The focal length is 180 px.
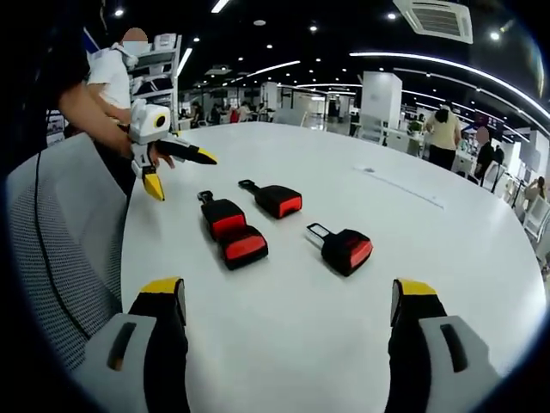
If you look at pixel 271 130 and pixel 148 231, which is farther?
pixel 271 130

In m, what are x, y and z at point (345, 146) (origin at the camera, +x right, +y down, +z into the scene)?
(0.333, -0.306, 0.870)

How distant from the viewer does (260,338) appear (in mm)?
129

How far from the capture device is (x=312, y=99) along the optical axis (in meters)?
5.868

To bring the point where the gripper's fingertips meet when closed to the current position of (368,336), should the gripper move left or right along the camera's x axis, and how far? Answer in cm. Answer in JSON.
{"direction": "right", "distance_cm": 7.8}

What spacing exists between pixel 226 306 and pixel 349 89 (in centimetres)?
740.4

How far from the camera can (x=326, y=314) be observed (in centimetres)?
15.2

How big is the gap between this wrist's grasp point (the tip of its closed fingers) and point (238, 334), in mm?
67

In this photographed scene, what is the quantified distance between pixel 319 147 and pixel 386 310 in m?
0.764

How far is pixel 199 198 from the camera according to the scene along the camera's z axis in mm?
337

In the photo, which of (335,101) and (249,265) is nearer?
(249,265)

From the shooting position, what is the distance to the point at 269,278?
0.630ft

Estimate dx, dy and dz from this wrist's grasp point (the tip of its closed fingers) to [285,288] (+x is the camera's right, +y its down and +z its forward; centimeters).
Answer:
(0.1, 2.6, 5.5)

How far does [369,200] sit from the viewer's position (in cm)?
37.5

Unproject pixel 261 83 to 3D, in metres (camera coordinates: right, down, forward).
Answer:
(-0.734, -4.730, 5.923)

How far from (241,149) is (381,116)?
489.6cm

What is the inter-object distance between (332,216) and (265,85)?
7093mm

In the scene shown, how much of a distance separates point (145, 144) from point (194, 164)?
0.333 m

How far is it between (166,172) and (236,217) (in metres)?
0.419

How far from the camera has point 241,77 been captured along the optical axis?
220.83 inches

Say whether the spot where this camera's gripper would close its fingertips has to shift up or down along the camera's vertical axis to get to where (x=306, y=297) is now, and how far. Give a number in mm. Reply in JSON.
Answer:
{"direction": "down", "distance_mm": 32}

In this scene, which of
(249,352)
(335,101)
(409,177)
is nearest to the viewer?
(249,352)

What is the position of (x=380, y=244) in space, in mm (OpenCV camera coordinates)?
(151, 59, 243)

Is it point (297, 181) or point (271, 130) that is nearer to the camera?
point (297, 181)

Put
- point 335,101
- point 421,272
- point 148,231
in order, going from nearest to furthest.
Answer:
point 421,272 < point 148,231 < point 335,101

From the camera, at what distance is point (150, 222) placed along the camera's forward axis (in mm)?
266

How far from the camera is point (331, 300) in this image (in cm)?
16.6
